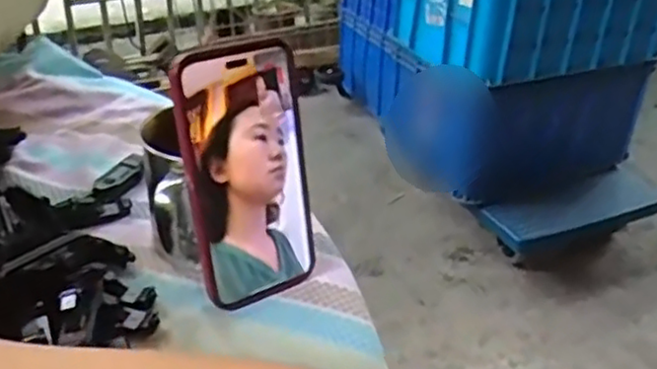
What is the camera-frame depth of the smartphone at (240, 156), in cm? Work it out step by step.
Edges: (226, 44), (269, 296)
True size parallel to the image plane ≈ 15.4 cm
Size in pixels = √((269 − 226)² + (296 − 44)²) = 256 px
Focal length ≈ 690 px
Depth = focal length × true size ÷ size in pixels = 690 × 15.4 ÷ 256 = 41.5 cm
